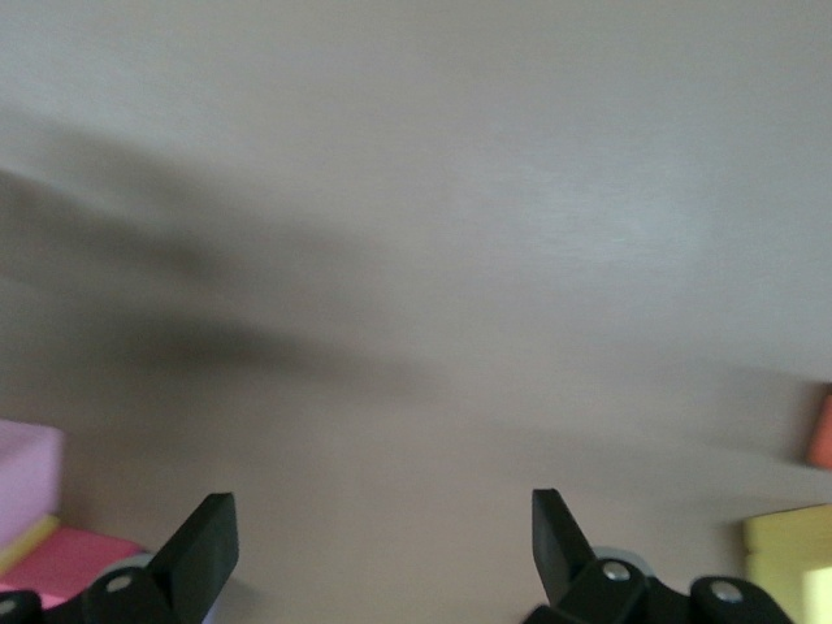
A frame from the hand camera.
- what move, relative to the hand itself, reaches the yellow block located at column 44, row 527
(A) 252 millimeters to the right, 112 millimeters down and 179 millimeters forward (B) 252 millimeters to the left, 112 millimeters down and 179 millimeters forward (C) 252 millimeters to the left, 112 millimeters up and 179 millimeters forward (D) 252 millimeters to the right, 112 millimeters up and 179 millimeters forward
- B
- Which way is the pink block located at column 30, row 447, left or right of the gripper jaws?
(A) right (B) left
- B
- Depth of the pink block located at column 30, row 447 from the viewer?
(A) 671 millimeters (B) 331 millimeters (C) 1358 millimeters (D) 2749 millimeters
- B
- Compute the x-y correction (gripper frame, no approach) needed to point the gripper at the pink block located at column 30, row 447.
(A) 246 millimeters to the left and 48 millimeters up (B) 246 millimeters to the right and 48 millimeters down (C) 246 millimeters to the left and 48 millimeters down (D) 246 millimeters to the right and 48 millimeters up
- C
